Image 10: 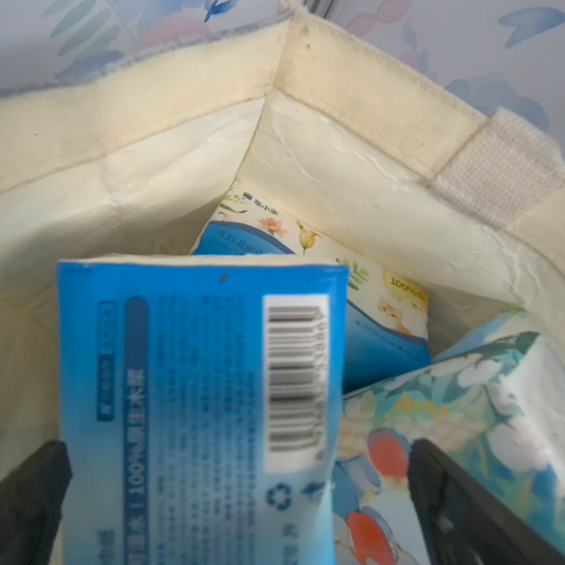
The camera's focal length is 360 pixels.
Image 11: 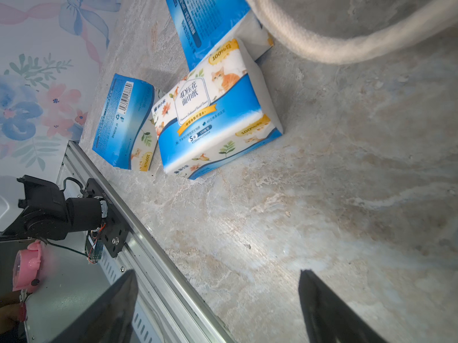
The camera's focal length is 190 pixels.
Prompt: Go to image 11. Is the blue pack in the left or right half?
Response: left

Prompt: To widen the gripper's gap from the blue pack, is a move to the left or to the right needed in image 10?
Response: right

